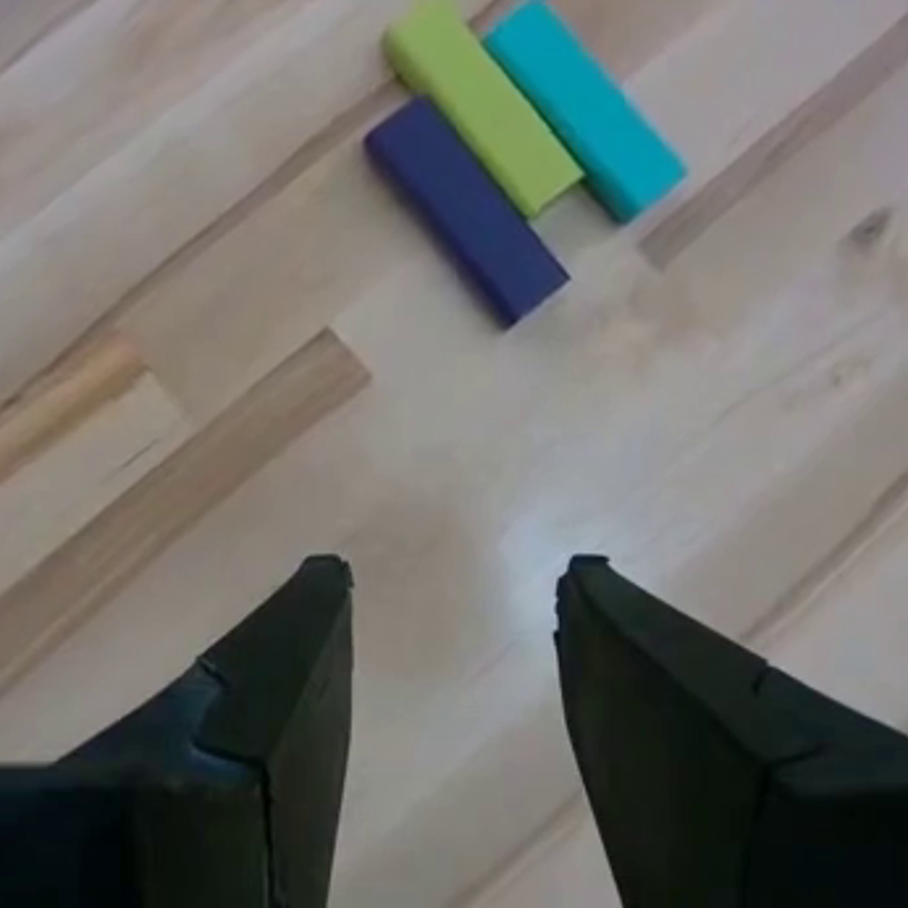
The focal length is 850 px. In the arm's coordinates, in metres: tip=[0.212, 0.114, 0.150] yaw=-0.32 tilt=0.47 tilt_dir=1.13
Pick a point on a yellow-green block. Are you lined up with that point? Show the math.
Yellow-green block: at (439, 56)
Spot straight below the gripper: (383, 566)
Offset right in the picture ≈ 0.017 m
Offset up in the picture ≈ 0.162 m
Picture right, in the arm's axes = (cos(yaw), sin(yaw)) = (cos(-0.32), sin(-0.32)) = (0.949, -0.315)
Picture up, in the arm's axes = (-sin(yaw), cos(yaw)) = (0.315, 0.949)
Move = offset right * picture right + offset up * picture up = 0.017 * (0.949, -0.315) + 0.162 * (0.315, 0.949) = (0.067, 0.148) m
New position = tip + move = (0.212, 0.114) + (0.067, 0.148) = (0.279, 0.262) m
Distance to move = sqrt(0.067^2 + 0.148^2) = 0.162 m
Lined up (within 0.02 m)? 0.162 >= 0.02, so no
